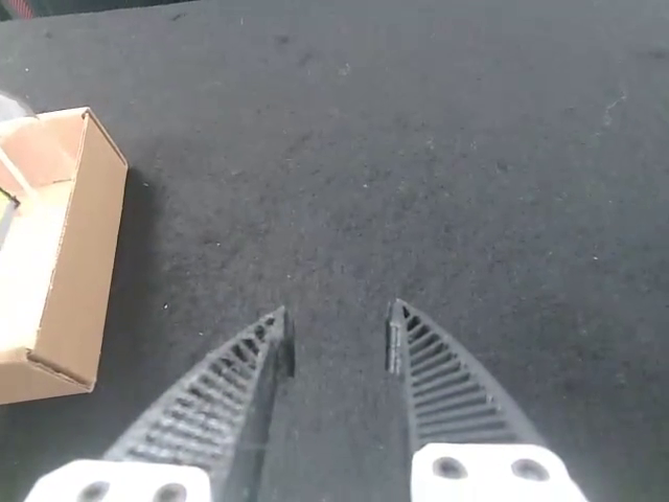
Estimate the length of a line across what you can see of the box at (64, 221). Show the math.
Real size ~ 14.9 cm
Endpoints: (64, 110), (64, 394)
Apparent size = 394 - 110 = 284 px
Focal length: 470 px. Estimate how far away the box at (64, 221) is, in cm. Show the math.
Distance = focal length * real size / apparent size = 470 * 14.9 / 284 = 24.7 cm
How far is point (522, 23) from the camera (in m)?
0.32
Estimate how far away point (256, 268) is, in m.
0.26
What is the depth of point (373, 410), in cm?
21.2
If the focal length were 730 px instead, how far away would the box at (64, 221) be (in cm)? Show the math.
Distance = focal length * real size / apparent size = 730 * 14.9 / 284 = 38.3 cm
